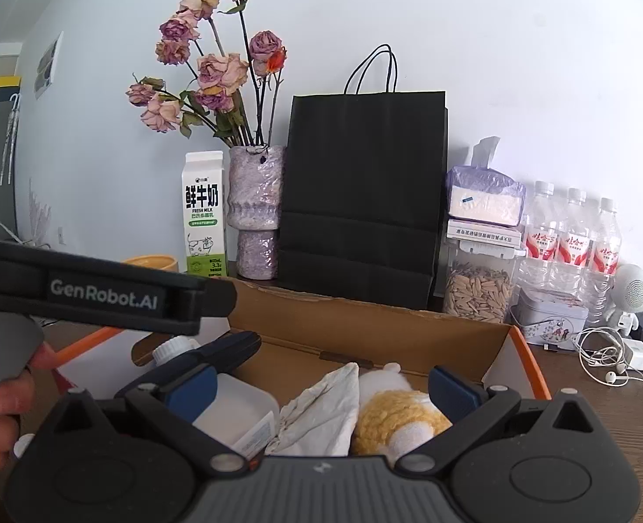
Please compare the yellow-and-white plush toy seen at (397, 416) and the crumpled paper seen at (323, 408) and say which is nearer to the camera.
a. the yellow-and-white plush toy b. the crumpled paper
a

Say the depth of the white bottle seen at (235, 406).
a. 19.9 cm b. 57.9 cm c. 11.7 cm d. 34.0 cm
a

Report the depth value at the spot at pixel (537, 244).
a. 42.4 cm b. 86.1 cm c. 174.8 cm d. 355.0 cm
a

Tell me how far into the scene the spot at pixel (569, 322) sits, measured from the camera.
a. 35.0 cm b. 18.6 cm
a

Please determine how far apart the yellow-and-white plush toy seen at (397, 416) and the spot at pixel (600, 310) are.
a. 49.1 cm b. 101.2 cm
a

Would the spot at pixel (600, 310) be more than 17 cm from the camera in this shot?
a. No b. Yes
b

